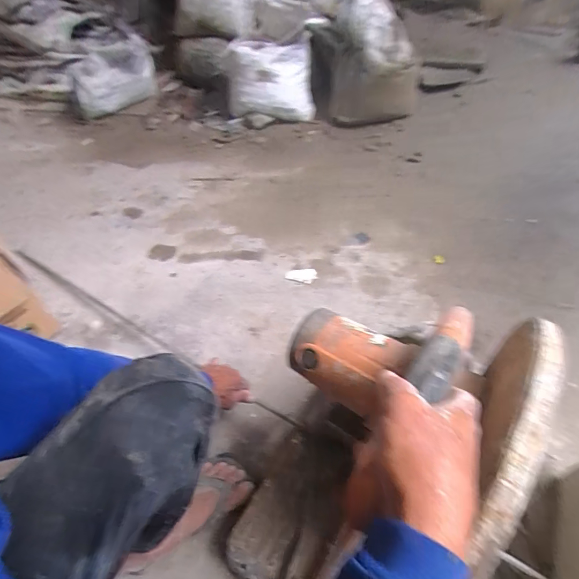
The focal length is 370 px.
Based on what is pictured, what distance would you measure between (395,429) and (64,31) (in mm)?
2575

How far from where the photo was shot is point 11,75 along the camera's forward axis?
2.02 m

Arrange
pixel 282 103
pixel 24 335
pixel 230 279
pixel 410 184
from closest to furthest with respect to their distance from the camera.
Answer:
pixel 24 335 < pixel 230 279 < pixel 410 184 < pixel 282 103

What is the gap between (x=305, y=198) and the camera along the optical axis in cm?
129.5

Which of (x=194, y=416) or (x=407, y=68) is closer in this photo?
(x=194, y=416)

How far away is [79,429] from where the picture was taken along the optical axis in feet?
1.04

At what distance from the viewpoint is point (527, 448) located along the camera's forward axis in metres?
0.29

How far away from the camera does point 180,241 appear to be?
1182 mm

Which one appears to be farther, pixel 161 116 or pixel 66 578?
pixel 161 116

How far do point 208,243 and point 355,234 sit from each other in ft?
1.52

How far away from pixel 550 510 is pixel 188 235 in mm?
1117

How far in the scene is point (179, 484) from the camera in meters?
0.34

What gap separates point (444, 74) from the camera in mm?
1822

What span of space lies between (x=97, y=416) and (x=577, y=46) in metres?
2.77

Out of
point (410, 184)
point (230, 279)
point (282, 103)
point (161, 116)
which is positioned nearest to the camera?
point (230, 279)

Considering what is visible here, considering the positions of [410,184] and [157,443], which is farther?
[410,184]

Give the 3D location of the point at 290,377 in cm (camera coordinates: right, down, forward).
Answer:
(0.2, 20.3, 84.8)

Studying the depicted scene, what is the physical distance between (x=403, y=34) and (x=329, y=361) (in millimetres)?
1534

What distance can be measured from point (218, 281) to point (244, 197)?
1.227 feet

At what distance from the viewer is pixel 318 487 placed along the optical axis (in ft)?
2.02

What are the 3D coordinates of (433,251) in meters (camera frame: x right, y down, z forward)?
(0.424, -0.111, 1.083)

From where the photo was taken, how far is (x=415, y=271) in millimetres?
1043

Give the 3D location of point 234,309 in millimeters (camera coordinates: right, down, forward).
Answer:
(-148, 52, 982)
